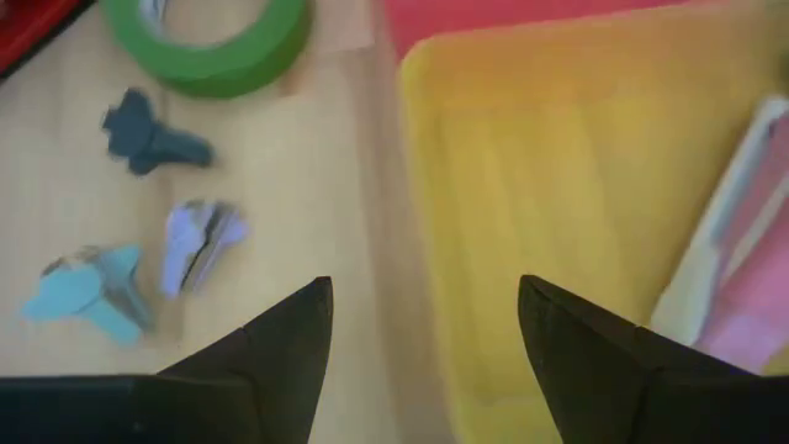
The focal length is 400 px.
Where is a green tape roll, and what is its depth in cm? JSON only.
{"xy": [223, 69], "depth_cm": 22.4}
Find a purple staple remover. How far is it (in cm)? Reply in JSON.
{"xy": [206, 227], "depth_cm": 21.3}
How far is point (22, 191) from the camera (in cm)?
23.7
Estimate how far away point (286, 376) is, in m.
0.070
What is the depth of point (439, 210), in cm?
23.5
